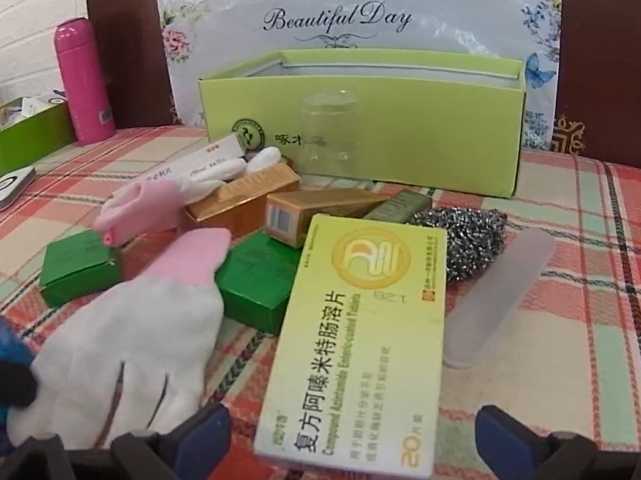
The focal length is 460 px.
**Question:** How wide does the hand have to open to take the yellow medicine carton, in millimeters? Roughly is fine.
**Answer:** 66 mm

